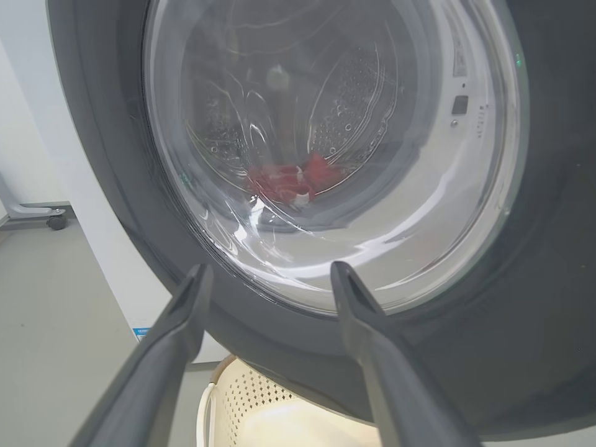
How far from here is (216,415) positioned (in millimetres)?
369

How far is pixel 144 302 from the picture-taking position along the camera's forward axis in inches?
16.31

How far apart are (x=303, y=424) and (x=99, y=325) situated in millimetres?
454

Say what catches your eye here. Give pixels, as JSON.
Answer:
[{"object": "clothes", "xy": [290, 179]}]

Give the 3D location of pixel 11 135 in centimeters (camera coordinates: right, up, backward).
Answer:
(-89.6, 27.6, -83.6)

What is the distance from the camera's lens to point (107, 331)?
1.921 feet

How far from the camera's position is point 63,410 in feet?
1.496

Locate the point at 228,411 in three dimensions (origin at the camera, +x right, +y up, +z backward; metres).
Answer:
(-0.093, -0.252, -0.400)

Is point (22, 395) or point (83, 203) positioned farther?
point (22, 395)

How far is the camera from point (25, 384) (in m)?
0.486

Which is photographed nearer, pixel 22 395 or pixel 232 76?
pixel 232 76

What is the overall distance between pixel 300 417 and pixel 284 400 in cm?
3.3

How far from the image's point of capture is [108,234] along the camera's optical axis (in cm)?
34.7

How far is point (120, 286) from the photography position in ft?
1.291

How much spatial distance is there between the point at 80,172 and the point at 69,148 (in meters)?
0.028

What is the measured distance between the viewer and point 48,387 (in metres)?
0.484

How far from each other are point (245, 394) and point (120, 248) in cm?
26.8
